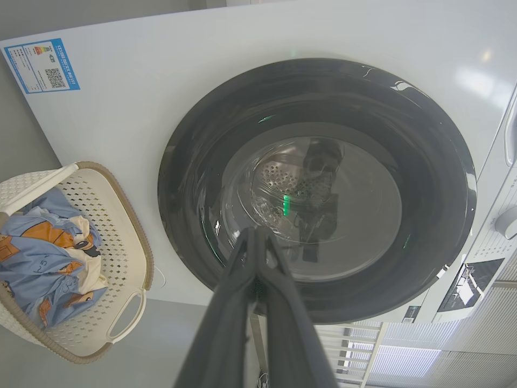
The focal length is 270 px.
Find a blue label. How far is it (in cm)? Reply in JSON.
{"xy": [39, 60], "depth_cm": 31.7}
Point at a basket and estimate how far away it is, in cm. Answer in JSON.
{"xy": [80, 340], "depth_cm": 41.2}
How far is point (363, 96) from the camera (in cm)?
29.8
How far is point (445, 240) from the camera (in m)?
0.371
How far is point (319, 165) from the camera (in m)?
0.410
